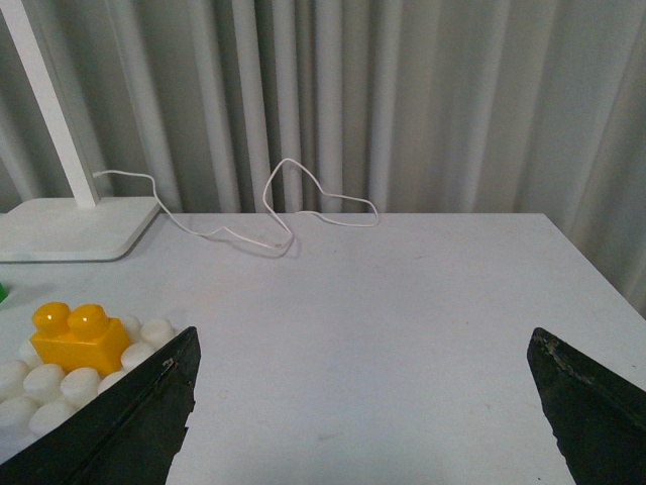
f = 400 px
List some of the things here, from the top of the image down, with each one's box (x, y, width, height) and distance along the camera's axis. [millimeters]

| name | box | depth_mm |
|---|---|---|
| white lamp stand | [0, 0, 158, 263] | 532 |
| gray curtain | [0, 0, 646, 314] | 554 |
| orange toy brick | [30, 302, 100, 73] | 293 |

